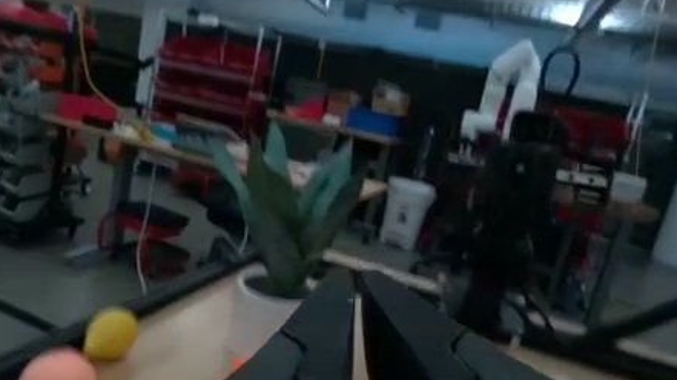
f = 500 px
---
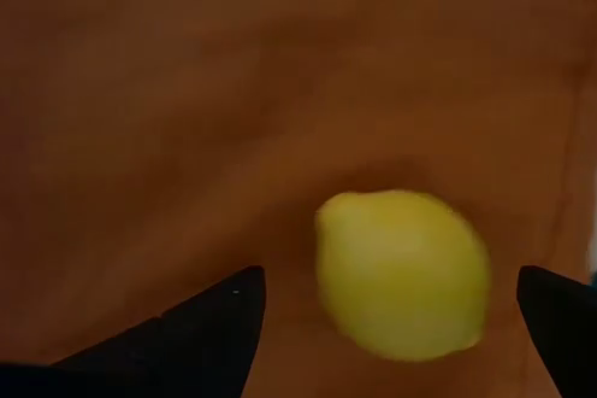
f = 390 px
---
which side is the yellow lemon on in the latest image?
right
